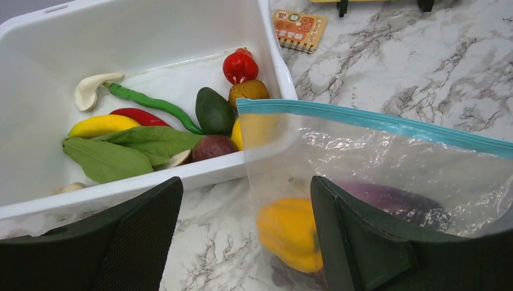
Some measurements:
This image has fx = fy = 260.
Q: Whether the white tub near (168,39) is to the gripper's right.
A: no
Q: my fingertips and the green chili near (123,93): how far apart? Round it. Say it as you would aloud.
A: forty-three centimetres
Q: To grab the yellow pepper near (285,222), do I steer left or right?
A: right
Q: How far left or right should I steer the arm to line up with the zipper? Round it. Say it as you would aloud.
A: right by twelve centimetres
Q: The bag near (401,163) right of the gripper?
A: yes
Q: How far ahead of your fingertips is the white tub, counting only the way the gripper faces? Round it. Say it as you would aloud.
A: thirty-seven centimetres
